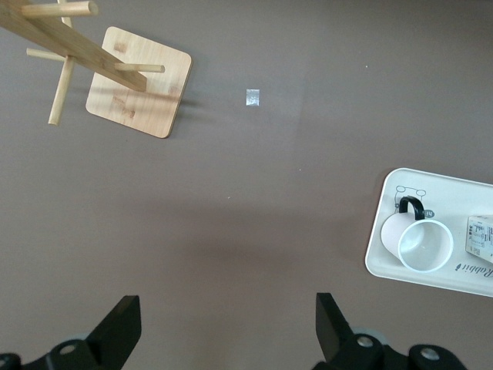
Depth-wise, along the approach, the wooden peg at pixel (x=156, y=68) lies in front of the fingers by 25cm.
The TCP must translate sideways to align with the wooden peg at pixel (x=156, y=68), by 11cm left.
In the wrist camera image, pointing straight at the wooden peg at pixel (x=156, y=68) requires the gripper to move up.
